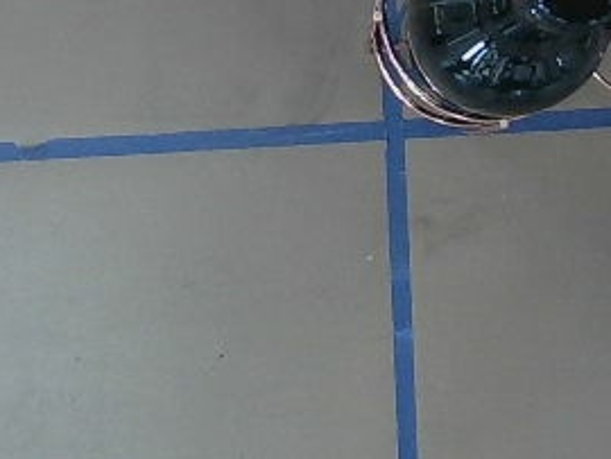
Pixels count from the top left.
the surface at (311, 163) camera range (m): 0.526
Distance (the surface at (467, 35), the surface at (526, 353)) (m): 0.233
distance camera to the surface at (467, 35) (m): 0.343
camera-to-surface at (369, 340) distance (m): 0.532
